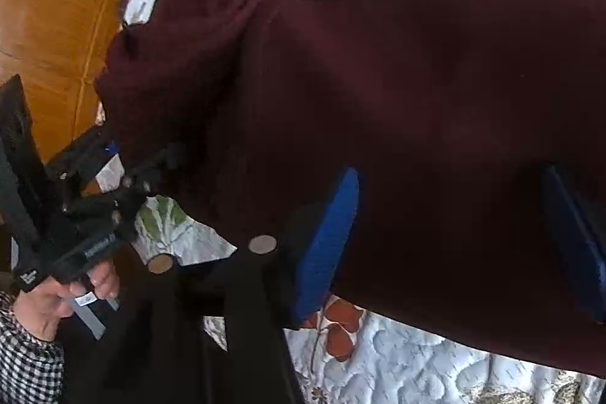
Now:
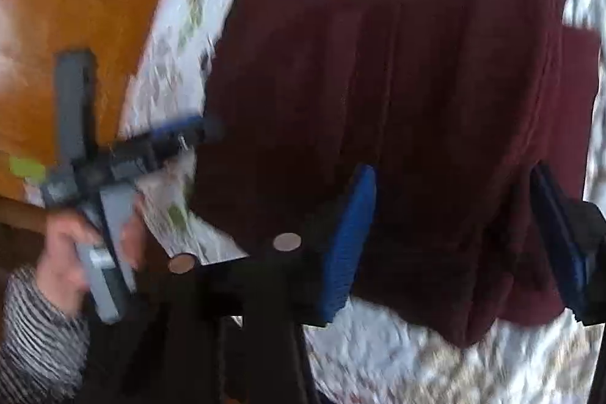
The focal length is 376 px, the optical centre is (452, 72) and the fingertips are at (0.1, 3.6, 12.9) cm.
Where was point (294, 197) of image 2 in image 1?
[298, 192]
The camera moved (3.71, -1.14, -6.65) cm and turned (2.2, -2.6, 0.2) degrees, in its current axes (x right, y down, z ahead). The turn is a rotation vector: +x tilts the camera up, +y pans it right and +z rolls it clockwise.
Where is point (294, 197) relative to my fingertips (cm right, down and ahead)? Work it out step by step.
Match in image 1: (298, 192)
Lens distortion: large, but it has little effect on this depth
Corrected for the turn = (298, 192) rotated by (-2.2, 2.6, -0.2) degrees = (316, 206)
Parallax in x = 316 - 294 = 22 px
Pixels from centre = 316 - 452 = -136 px
Depth = (focal length · move right - pixels from centre · move ahead) / parallax = (376 · 3.71 - (-136) · (-6.65)) / 22 = (1394.96 - 904.4) / 22 = 490.56 / 22 = 22.3 cm
Right of the camera ≈ -10.4 cm
Down from the camera ≈ 8.2 cm
From the fingertips = (right, down, depth) - fingertips = (-10.4, 8.2, 22.3) - (0.1, 3.6, 12.9) = (-10.5, 4.6, 9.4) cm
Is that point where the fingertips would close? no
